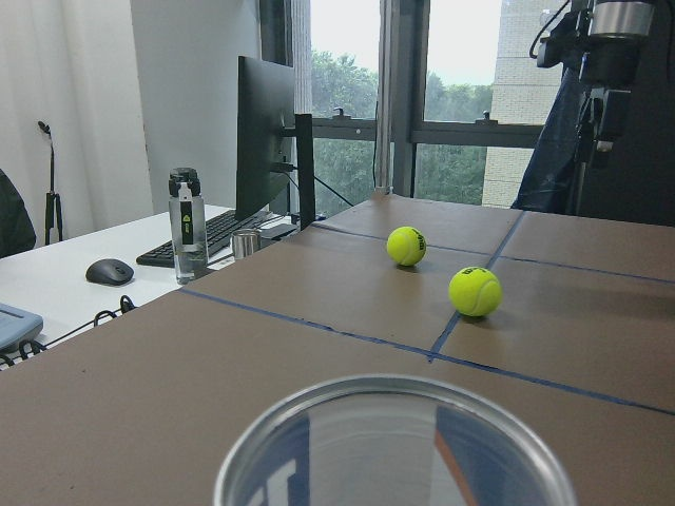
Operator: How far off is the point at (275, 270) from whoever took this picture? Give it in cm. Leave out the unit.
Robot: 83.2
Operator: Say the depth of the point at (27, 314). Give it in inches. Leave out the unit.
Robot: 32.3
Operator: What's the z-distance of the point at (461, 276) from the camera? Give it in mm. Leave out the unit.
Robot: 655
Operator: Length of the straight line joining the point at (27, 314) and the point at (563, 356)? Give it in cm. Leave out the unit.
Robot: 82.1
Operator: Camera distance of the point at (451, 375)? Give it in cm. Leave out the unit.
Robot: 52.9
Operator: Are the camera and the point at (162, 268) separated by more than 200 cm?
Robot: Nope.
